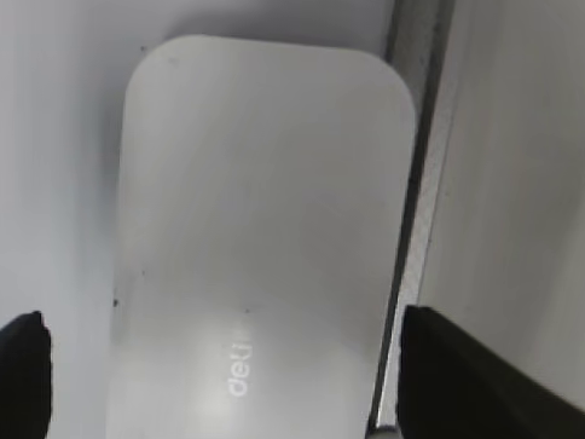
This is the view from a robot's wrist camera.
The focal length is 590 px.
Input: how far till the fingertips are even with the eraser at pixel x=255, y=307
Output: 1.8 centimeters
